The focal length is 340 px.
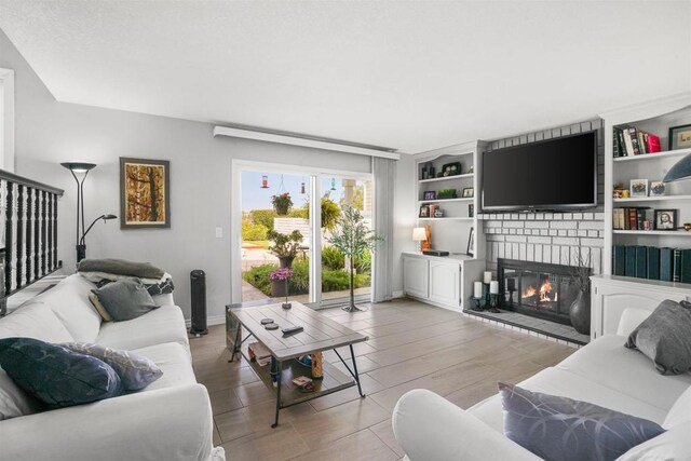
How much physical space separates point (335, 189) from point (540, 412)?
4.42 m

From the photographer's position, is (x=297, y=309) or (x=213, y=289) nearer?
(x=297, y=309)

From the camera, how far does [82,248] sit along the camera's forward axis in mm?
3350

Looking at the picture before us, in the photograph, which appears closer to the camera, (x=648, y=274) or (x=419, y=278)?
(x=648, y=274)

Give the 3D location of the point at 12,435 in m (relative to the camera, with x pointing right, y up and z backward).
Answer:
(-1.02, -0.63, -1.05)

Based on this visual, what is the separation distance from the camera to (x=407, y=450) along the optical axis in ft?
3.57

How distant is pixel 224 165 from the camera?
165 inches

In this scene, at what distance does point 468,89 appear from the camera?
2982mm

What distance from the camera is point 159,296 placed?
3213 millimetres

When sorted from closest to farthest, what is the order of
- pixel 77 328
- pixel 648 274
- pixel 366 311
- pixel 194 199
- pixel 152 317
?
pixel 77 328
pixel 152 317
pixel 648 274
pixel 194 199
pixel 366 311

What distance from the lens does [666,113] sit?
10.5ft

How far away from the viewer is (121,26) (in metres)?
2.06

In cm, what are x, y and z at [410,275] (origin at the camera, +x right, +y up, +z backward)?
(107, -74, -562)

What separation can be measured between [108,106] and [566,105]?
15.1 feet

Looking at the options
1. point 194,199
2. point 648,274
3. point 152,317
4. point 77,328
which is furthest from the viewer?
point 194,199

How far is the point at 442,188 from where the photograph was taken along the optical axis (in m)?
5.72

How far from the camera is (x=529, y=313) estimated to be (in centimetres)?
448

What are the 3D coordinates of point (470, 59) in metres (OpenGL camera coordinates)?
(0.89, 1.22, -2.45)

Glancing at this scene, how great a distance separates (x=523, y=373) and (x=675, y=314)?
49.3 inches

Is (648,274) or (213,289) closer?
(648,274)

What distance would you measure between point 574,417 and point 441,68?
93.7 inches

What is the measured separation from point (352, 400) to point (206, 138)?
10.8 feet

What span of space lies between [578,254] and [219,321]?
14.3 feet
